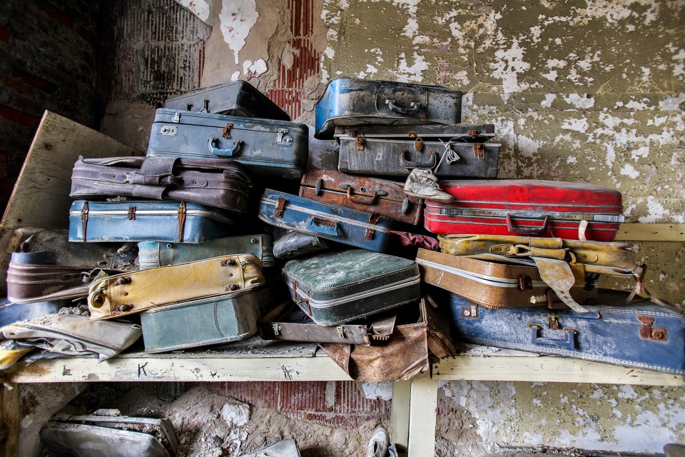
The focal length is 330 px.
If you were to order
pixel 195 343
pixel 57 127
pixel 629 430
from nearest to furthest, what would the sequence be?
1. pixel 195 343
2. pixel 57 127
3. pixel 629 430

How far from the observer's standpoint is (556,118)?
7.20ft

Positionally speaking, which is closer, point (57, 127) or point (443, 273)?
point (443, 273)

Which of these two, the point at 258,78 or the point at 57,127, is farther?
the point at 258,78

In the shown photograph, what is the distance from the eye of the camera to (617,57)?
7.07ft

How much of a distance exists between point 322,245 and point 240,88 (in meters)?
0.95

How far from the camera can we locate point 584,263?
1.31m

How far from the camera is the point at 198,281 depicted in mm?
1395

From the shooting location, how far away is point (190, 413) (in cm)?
220

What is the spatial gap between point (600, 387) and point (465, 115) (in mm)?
1980

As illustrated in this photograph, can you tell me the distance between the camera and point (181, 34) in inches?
94.1

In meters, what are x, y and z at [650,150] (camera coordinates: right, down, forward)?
(1.98, -0.50, 2.13)

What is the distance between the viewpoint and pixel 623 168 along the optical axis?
84.4 inches

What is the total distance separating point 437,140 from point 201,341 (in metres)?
1.45

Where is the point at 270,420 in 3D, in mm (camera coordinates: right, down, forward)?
(-496, 1312, 2270)

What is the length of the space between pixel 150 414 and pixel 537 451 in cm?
257

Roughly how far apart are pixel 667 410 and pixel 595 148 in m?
1.74

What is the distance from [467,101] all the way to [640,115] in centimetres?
109

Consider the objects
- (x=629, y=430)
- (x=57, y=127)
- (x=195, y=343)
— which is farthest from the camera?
(x=629, y=430)

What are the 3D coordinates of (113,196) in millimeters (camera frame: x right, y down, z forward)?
(-1127, -156, 1628)

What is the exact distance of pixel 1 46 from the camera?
186 centimetres

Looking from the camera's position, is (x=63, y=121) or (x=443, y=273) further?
(x=63, y=121)

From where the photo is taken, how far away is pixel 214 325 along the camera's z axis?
1.39 meters
